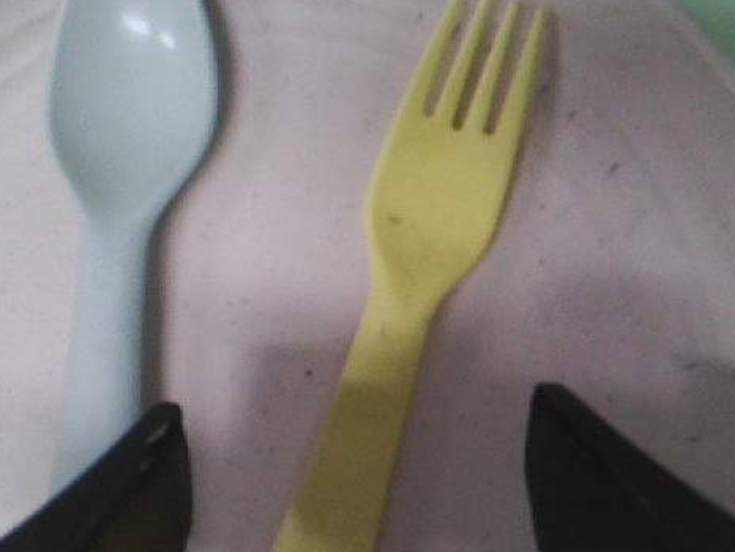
In the image, is the fork at (447, 156) down or up with respect to the plate at (658, 278)?
Options: down | up
up
Compared to the plate at (658, 278), does the fork at (447, 156) lie to the left or the right in this wrist-camera image?
Options: left | right
left
State which way the pale blue spoon at (131, 108) must move sideways for it to be horizontally centred in the photo.
Options: left | right
right
With respect to the picture, does the plate at (658, 278) head down or up to reach the pale blue spoon at (131, 108)?
Options: up | down
up
